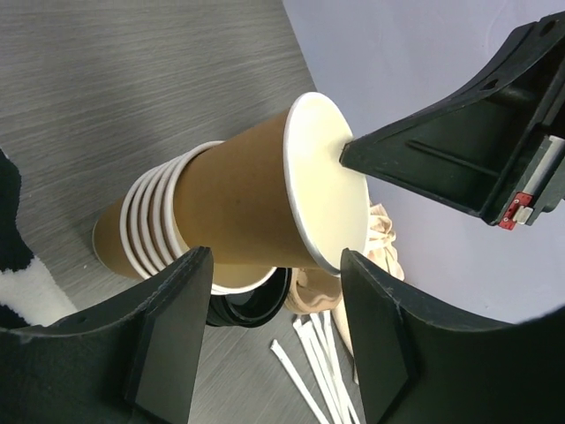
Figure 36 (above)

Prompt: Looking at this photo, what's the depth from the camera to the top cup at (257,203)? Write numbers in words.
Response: Six inches.

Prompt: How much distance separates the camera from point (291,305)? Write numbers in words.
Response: Fourteen inches.

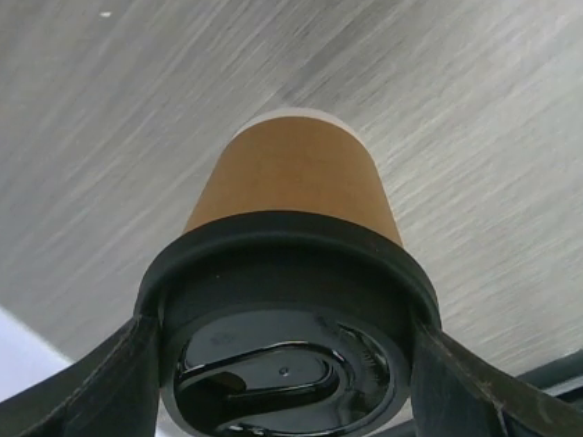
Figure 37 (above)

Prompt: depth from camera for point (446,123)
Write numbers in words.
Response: Eleven inches.

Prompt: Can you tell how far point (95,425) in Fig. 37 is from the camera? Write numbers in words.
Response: Three inches.

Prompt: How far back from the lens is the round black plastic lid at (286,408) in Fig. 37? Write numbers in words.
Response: Six inches.

